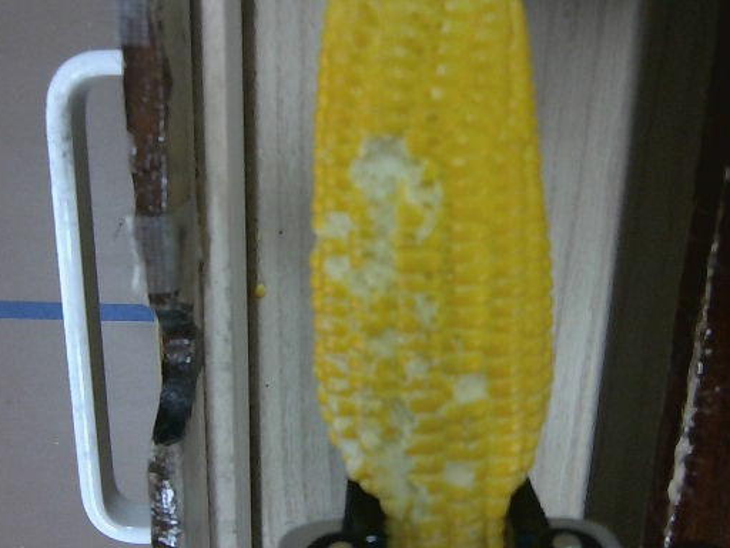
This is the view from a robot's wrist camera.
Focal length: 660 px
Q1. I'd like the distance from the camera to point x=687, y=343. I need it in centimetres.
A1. 16.9

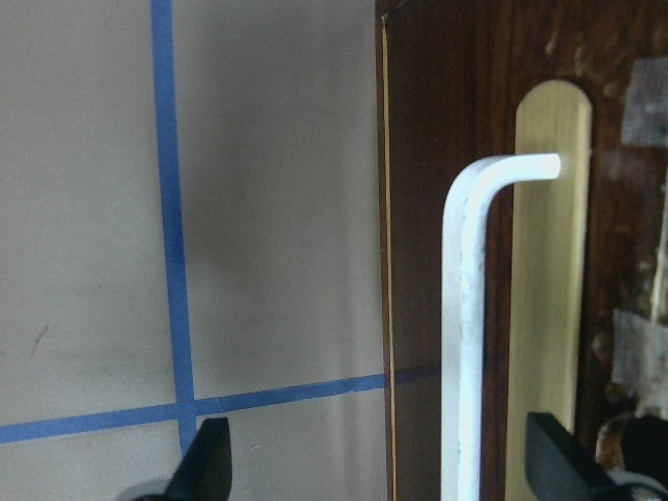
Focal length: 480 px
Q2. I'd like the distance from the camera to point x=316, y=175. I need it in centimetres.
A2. 27.9

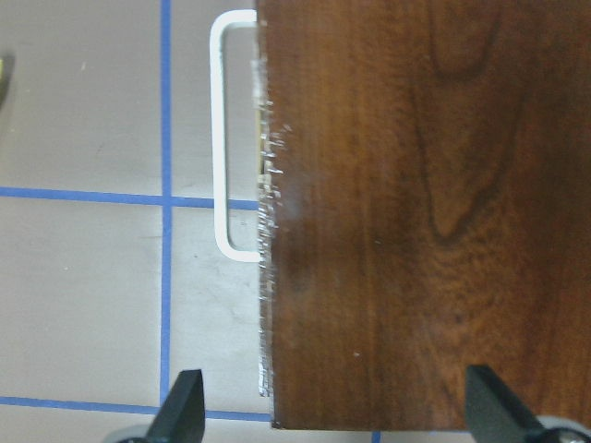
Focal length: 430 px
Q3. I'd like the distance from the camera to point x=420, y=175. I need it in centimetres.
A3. 23.7

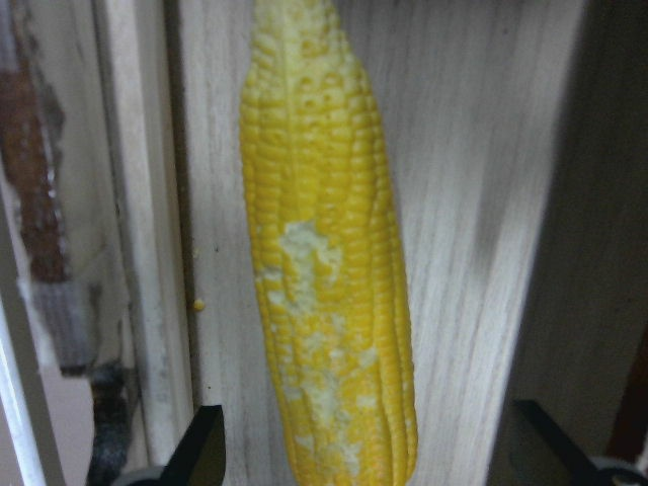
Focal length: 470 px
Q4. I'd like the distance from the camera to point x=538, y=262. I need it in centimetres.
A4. 19.3

